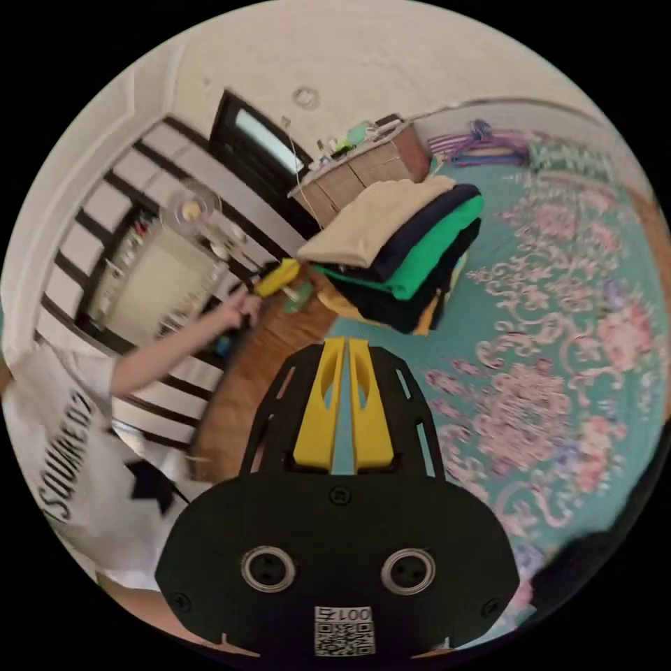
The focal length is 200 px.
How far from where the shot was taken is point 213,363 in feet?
6.939

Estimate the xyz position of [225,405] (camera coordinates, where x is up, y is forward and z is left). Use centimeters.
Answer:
(-72.4, 200.9, 130.2)

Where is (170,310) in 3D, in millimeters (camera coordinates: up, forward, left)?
(394, 1855, 2007)

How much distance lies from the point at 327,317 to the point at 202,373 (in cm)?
172.2

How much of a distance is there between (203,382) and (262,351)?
96.5 centimetres

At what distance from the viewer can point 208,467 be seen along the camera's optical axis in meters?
1.716

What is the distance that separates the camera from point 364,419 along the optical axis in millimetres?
72

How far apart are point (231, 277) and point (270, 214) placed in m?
0.906

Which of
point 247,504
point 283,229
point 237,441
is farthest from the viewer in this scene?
point 283,229

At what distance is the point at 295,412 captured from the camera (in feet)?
0.241

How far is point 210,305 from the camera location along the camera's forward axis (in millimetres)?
1938

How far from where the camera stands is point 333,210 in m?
1.286

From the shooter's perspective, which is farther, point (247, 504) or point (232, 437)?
point (232, 437)

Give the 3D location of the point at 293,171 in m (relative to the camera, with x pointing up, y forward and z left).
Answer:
(1.791, 1.561, 0.452)

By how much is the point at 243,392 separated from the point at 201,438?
3.702 ft

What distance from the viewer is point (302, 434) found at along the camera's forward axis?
0.218ft

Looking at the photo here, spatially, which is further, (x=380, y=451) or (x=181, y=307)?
(x=181, y=307)

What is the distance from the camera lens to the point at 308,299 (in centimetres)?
186.2

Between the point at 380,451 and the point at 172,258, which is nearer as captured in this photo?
the point at 380,451

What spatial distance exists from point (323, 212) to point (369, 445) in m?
1.667

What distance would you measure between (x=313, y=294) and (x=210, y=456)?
2183 mm

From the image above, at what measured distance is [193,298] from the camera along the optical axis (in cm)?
201.2

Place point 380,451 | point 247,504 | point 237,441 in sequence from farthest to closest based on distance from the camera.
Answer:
point 237,441 → point 380,451 → point 247,504
